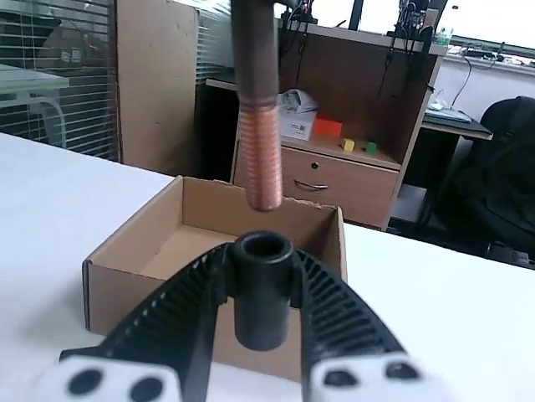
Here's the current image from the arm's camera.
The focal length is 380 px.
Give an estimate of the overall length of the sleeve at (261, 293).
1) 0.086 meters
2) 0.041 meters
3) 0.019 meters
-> 2
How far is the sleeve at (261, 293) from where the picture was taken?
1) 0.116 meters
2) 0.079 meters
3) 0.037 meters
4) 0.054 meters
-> 1
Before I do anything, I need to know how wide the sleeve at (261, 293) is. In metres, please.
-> 0.018 meters
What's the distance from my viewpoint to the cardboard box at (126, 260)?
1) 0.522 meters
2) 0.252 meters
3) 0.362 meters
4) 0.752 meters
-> 2
